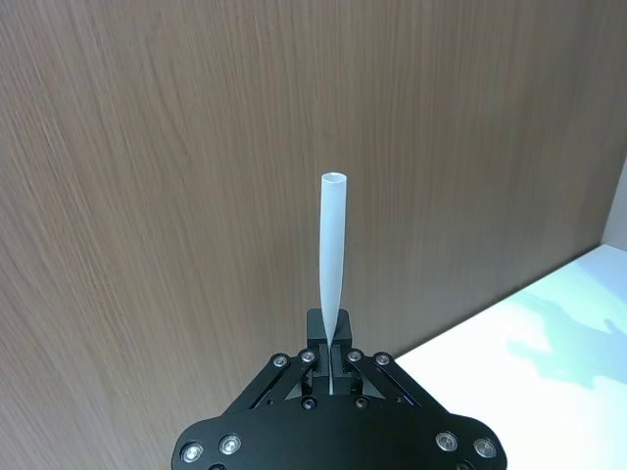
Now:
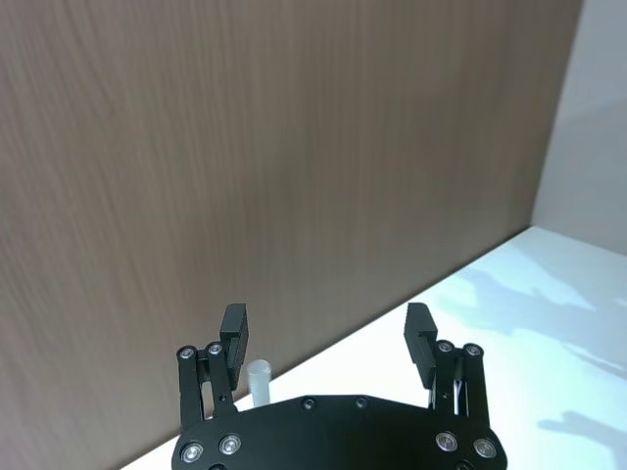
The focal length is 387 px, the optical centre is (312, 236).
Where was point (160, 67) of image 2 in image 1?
[232, 119]
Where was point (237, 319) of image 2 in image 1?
moved
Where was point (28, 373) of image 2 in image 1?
[117, 386]
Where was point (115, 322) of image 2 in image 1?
[187, 343]
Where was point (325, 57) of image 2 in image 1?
[385, 94]
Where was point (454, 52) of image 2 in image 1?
[518, 75]
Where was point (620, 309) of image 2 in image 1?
out of view
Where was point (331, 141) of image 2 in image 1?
[389, 173]
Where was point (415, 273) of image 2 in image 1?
[472, 295]
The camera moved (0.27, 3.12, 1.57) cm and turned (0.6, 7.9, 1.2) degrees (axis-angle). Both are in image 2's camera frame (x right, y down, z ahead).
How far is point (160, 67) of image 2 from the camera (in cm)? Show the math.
Match in image 1: (232, 119)
Lens distortion: small
With the camera's turn undone = (232, 119) rotated by (-0.6, -7.9, -1.2) degrees = (172, 121)
Shift in y = 121 - 67 = 54 px
Pixels from centre = 121 - 236 = -115 px
Depth = (focal length · move down - pixels from centre · move ahead) / shift = (387 · 3.12 - (-115) · 1.57) / 54 = (1207.44 - (-180.55)) / 54 = 1387.99 / 54 = 25.7 cm
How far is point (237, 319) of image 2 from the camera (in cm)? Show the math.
Match in image 1: it moved, so can't triangulate
Estimated depth ≈ 15.3 cm
